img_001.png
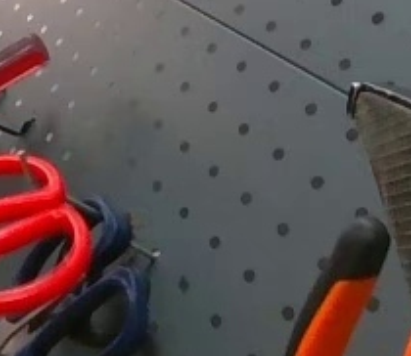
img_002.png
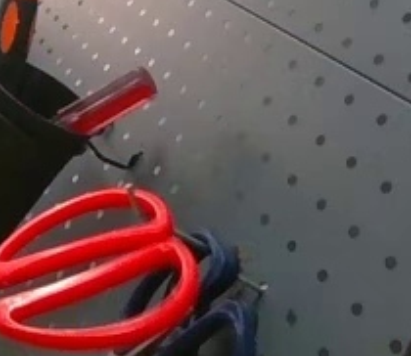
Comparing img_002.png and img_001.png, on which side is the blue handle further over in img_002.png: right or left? right
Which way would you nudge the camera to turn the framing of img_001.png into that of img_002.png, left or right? left
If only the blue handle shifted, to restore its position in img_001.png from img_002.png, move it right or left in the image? left
